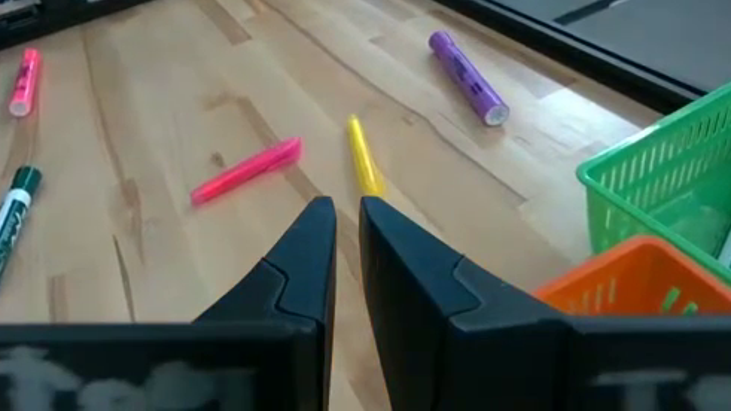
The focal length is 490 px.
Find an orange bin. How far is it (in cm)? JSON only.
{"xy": [636, 282], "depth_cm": 19.2}
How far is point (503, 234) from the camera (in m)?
0.270
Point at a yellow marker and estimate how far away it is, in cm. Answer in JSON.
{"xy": [368, 174], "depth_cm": 31.2}
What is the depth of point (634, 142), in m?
0.231
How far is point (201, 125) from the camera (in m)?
0.399
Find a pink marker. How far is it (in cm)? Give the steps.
Position in the image: (283, 155)
Endpoints: (191, 197), (301, 146)
Size in pixels = √((301 - 191)² + (197 - 146)²) = 121 px
Real size ≈ 8.3 cm
Distance from the camera = focal length · real size / size in pixels = 490 · 8.3 / 121 = 33.6 cm
